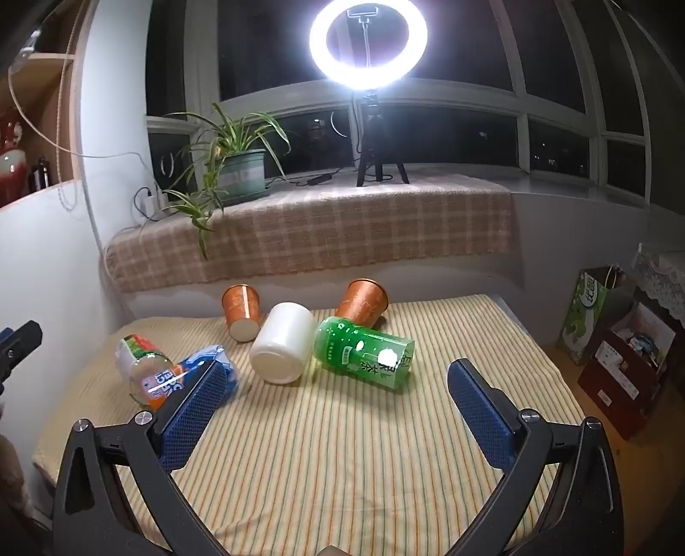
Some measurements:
- is the camera less than 50 cm away from the spot at pixel <429, 132>
(A) Yes (B) No
- (B)
- Distance from camera: which is greater, the white cup seen at <282, 349> or the striped cloth seen at <342, 449>?
(A) the white cup (B) the striped cloth
- (A)
- Is the spot at pixel <262, 373> at less than 15 cm from the camera?
(A) Yes (B) No
- (B)
- Which is at less depth: the spot at pixel <404, 207> or the spot at pixel <367, 186>?
(A) the spot at pixel <367, 186> (B) the spot at pixel <404, 207>
- (B)
- Estimate how far from the lens the spot at pixel <416, 162> is.
(A) 109.2 cm (B) 161.0 cm
- (A)
- Looking at this photo, what's the depth of the spot at pixel <418, 218>?
(A) 150.4 cm (B) 43.8 cm (C) 99.7 cm (D) 66.1 cm
- (B)
- Quick one: depth of the spot at pixel <484, 473>?
(A) 17.4 cm (B) 32.8 cm (C) 9.3 cm
- (A)
